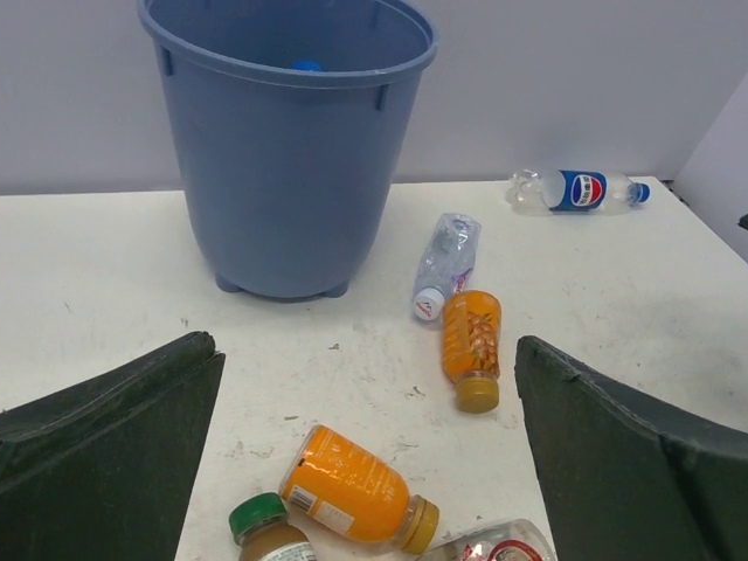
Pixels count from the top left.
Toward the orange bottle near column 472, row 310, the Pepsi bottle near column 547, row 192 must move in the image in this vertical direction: down.
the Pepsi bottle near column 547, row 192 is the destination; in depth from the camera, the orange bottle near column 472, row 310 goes farther
